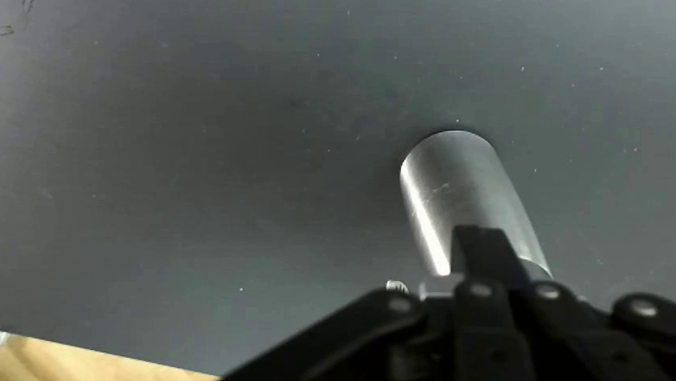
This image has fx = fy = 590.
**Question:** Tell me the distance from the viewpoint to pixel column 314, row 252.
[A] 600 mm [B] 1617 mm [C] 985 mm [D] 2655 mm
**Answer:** A

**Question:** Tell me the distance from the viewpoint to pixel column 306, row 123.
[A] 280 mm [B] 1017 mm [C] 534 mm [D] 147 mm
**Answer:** C

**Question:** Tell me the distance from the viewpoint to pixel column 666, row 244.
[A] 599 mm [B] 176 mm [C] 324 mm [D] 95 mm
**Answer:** A

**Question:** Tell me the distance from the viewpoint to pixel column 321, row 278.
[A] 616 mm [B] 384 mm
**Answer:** A

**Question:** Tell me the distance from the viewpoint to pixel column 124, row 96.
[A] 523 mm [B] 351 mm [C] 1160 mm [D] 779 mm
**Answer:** A

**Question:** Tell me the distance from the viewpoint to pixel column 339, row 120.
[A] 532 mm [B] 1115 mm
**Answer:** A

